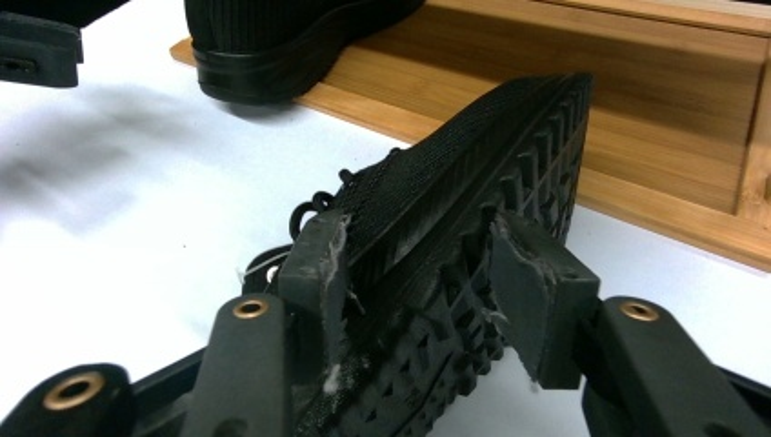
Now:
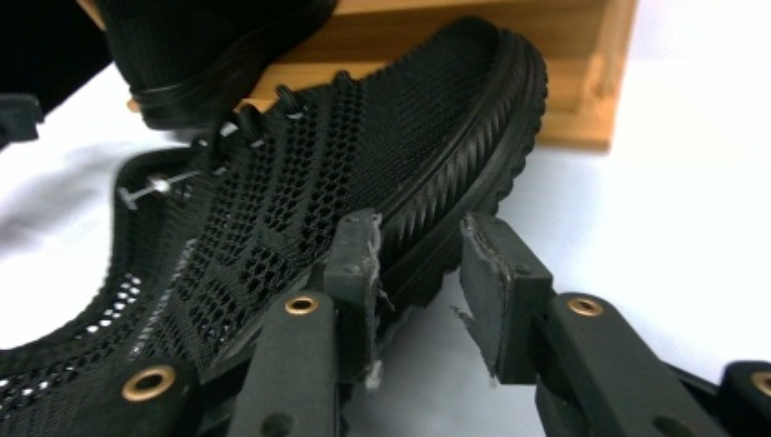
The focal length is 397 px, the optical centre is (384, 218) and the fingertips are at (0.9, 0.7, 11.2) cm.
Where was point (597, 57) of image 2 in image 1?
[762, 149]
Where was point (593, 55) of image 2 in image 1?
[756, 145]
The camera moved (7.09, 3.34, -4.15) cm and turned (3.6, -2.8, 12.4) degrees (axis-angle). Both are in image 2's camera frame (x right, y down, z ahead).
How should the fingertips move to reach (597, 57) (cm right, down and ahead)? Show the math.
Same point in image 1: (762, 149)
Lens distortion: small
With the camera's turn undone = (762, 149) rotated by (-3.6, 2.8, -12.4) degrees = (772, 88)
Parallax in x = 772 - 597 = 175 px
Pixels from centre = 772 - 384 = 388 px
Depth = (focal length * move right - pixels from centre * move ahead) / parallax = (397 * 7.09 - 388 * (-4.15)) / 175 = (2814.73 - (-1610.2)) / 175 = 4424.93 / 175 = 25.3 cm
Right of the camera: about 13.7 cm
Down from the camera: about -10.4 cm
From the fingertips = (right, down, depth) - fingertips = (13.7, -10.4, 25.3) - (0.9, 0.7, 11.2) = (12.8, -11.1, 14.1) cm
Between the fingers? no
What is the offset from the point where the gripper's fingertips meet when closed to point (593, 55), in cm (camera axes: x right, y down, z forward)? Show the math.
Same point in image 1: (756, 145)
Lens distortion: small
With the camera's turn undone = (756, 145) rotated by (-3.6, 2.8, -12.4) degrees = (765, 85)
Parallax in x = 765 - 593 = 172 px
Pixels from centre = 765 - 384 = 381 px
Depth = (focal length * move right - pixels from centre * move ahead) / parallax = (397 * 7.09 - 381 * (-4.15)) / 172 = (2814.73 - (-1581.15)) / 172 = 4395.88 / 172 = 25.6 cm
Right of the camera: about 13.7 cm
Down from the camera: about -10.6 cm
From the fingertips = (right, down, depth) - fingertips = (13.7, -10.6, 25.6) - (0.9, 0.7, 11.2) = (12.8, -11.3, 14.4) cm
Between the fingers? no
